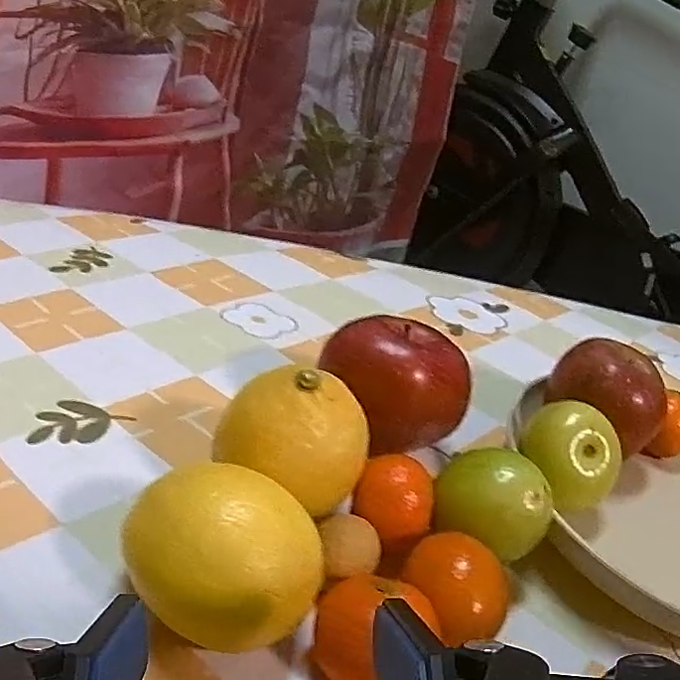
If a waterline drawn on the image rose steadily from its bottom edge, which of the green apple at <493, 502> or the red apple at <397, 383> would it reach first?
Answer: The green apple.
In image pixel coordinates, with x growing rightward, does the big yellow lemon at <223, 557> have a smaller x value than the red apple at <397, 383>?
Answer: Yes.
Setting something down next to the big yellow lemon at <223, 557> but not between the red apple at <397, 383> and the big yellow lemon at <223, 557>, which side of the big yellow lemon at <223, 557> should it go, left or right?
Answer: Left.
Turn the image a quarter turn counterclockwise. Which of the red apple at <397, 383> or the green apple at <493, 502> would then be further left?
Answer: The red apple.
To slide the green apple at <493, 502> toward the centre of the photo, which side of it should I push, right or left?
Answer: Right.
